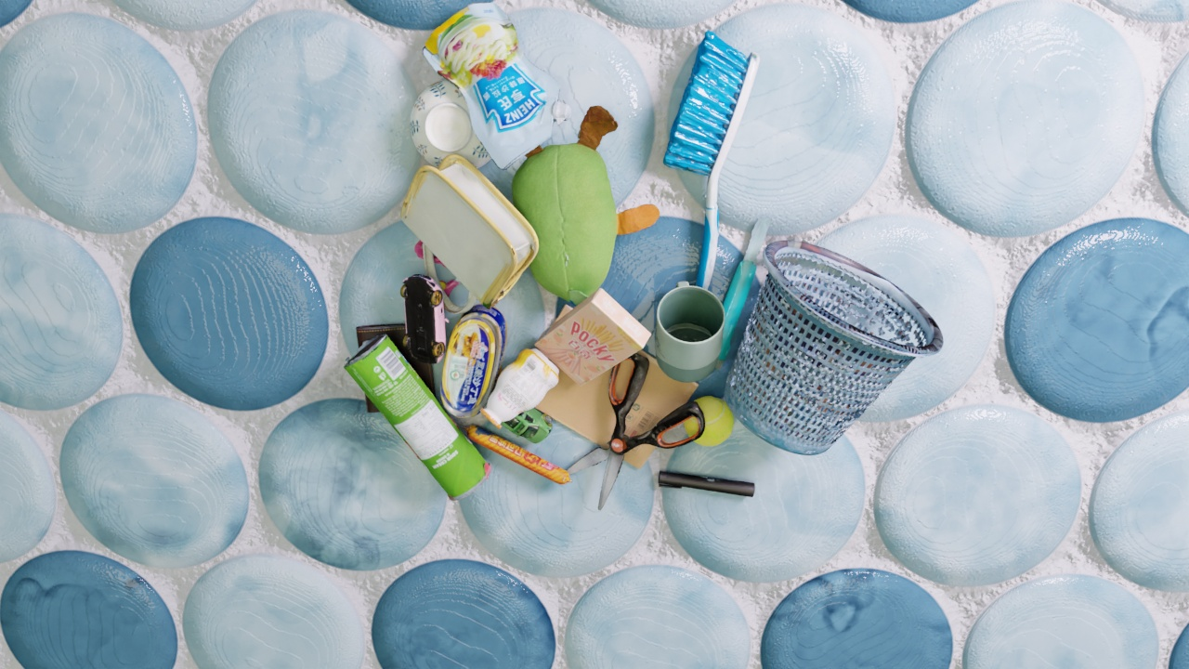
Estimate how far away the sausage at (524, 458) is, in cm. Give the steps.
Edges: (465, 428), (570, 480)
Real size across the view ≈ 16.0 cm
Size in the image = √((570 - 465)² + (480 - 428)²) = 117 px
Focal length ≈ 850 px
Depth = focal length · real size / size in the image = 850 · 16.0 / 117 = 116.2 cm
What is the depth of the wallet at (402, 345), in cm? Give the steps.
Edges: (366, 324), (378, 411)
Real size across the view ≈ 11.8 cm
Size in the image = √((378 - 366)² + (411 - 324)²) = 88 px
Depth = focal length · real size / size in the image = 850 · 11.8 / 88 = 114.0 cm
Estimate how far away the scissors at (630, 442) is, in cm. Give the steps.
Edges: (597, 504), (704, 426)
Real size across the view ≈ 17.4 cm
Size in the image = √((704 - 597)² + (504 - 426)²) = 132 px
Depth = focal length · real size / size in the image = 850 · 17.4 / 132 = 112.0 cm
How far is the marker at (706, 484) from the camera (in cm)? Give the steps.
Edges: (658, 478), (755, 489)
Real size across the view ≈ 13.4 cm
Size in the image = √((755 - 658)² + (489 - 478)²) = 98 px
Depth = focal length · real size / size in the image = 850 · 13.4 / 98 = 116.2 cm
